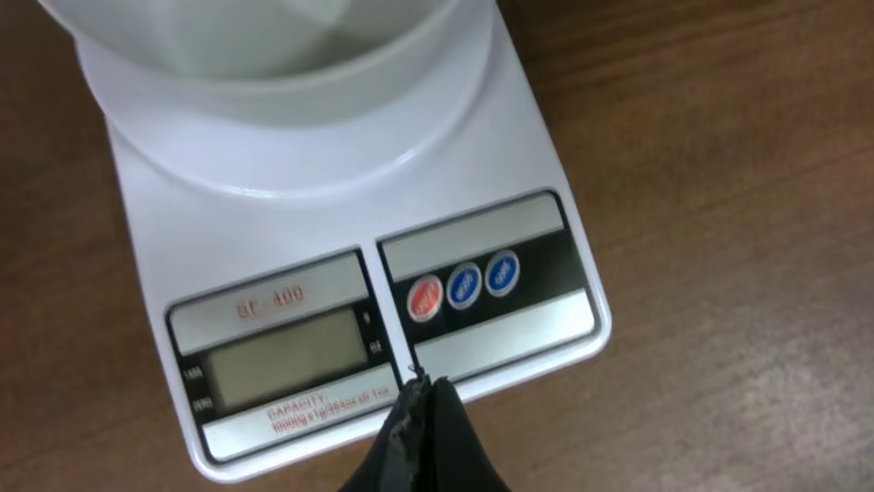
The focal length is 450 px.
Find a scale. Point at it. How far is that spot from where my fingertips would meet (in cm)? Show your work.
Where the fingertips would meet: at (433, 404), depth ≈ 9.5 cm
Scale: at (362, 246), depth ≈ 15.5 cm
Ahead = object depth - fingertip depth = 15.5 - 9.5 = 6.0 cm
Right of the fingertips ≈ -2.5 cm
Down from the fingertips ≈ -3.4 cm
Distance = sqrt(ahead^2 + right^2 + down^2) = sqrt(6.0^2 + (-2.5)^2 + (-3.4)^2) = 7.3 cm
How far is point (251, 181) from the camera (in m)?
0.145
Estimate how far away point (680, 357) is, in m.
0.175
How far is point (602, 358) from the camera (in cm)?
17.3
